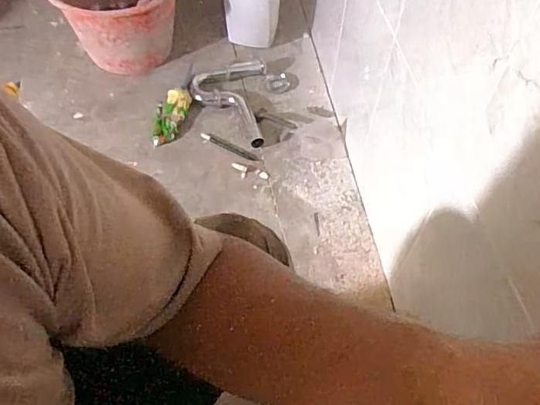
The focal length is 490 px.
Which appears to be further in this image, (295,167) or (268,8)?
(268,8)

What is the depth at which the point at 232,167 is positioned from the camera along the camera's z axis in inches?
40.42

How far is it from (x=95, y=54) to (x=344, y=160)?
61.7 cm

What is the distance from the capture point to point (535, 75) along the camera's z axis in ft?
1.389

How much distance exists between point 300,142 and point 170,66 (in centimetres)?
38.7

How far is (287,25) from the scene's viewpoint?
5.504 ft

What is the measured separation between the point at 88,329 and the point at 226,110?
0.817m

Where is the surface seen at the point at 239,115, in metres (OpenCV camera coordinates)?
(-0.066, -0.191, 1.085)

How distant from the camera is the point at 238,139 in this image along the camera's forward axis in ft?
3.483

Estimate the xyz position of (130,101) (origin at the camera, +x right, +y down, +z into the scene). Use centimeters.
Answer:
(-34.2, -24.9, 122.4)

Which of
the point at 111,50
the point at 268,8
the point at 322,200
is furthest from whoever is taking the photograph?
the point at 268,8

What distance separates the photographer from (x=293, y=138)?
41.47 inches

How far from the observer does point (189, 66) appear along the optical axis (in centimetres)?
118.1

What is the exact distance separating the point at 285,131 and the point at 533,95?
0.659m

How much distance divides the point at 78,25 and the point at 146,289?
905 millimetres

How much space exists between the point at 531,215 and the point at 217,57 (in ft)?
3.101

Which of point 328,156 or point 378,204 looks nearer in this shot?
point 328,156

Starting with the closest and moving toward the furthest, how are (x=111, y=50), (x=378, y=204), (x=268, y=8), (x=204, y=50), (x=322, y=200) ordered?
(x=322, y=200), (x=111, y=50), (x=204, y=50), (x=378, y=204), (x=268, y=8)

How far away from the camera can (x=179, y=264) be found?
338mm

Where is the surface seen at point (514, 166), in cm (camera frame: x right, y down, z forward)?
(23.4, -3.4, 45.9)

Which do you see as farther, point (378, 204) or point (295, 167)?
point (378, 204)

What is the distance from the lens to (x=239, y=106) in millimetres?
1095

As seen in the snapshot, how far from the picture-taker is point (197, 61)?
1222 millimetres
